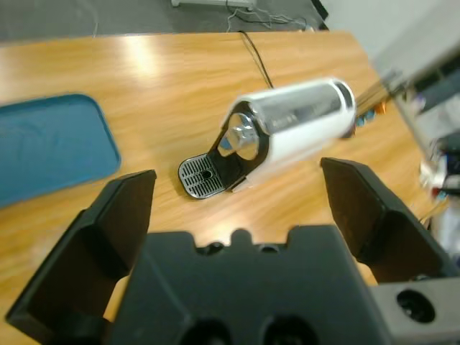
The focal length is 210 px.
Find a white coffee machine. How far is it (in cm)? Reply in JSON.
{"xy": [274, 129], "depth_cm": 26.2}
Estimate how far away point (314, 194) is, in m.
0.549
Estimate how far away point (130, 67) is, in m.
0.448
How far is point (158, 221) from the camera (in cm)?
38.3
